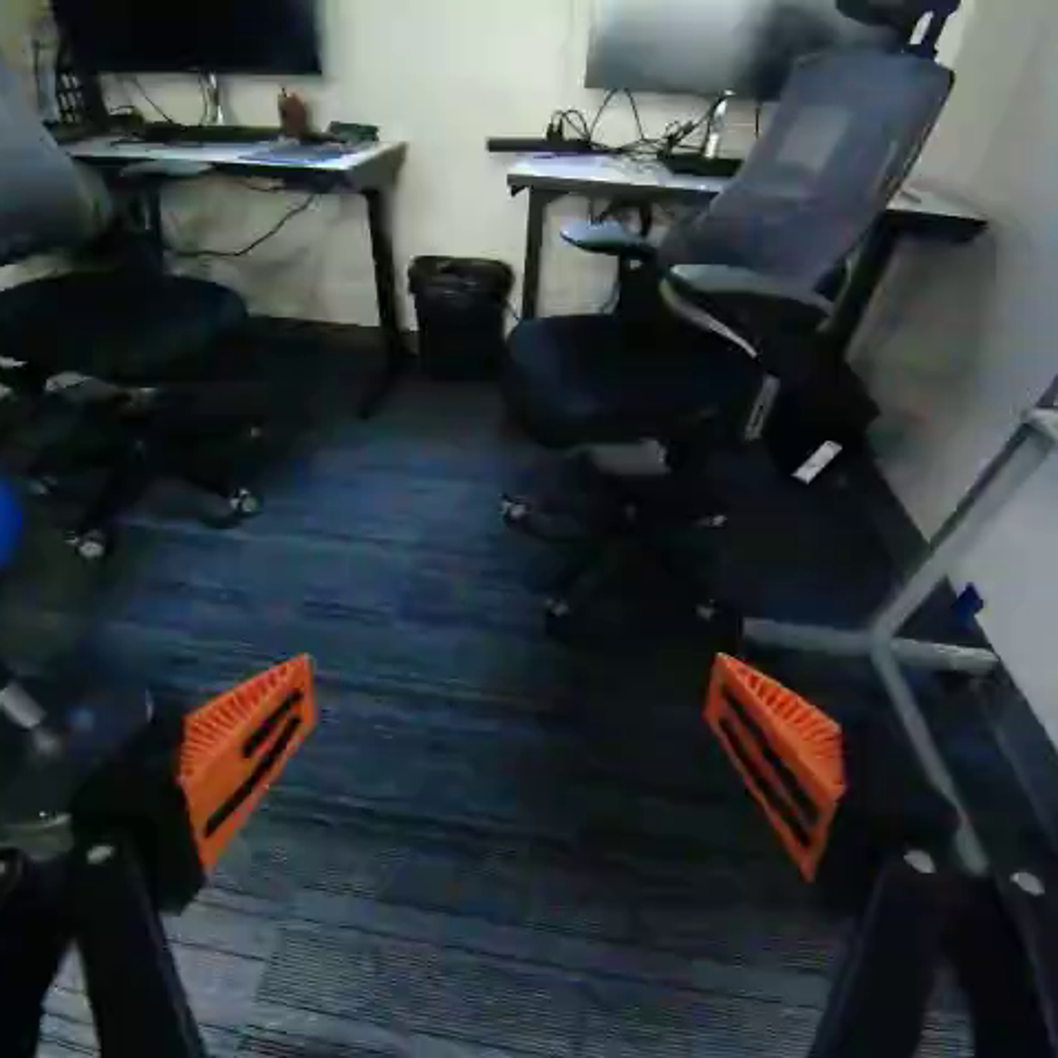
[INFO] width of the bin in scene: 0.33 m
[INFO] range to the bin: 1.93 m
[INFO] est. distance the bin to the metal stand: 1.61 m
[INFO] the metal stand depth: 0.90 m
